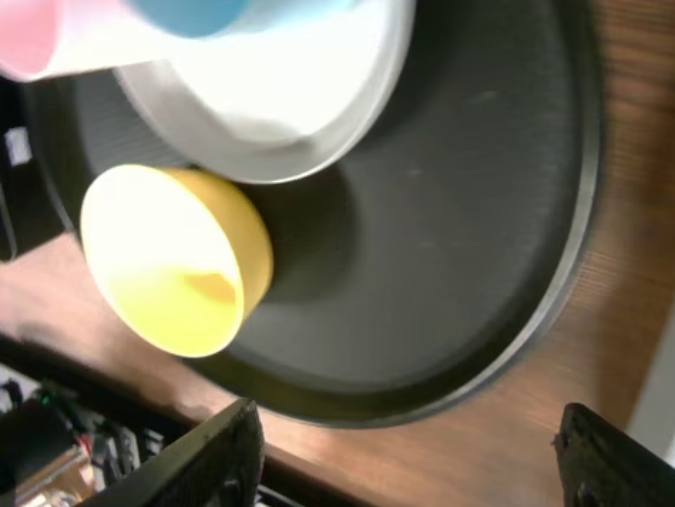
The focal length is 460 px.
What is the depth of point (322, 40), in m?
0.233
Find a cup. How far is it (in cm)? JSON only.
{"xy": [175, 237], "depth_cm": 31.8}
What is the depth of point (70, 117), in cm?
31.9
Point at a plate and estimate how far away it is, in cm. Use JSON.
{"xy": [264, 104], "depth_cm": 25.9}
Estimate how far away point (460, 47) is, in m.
0.211
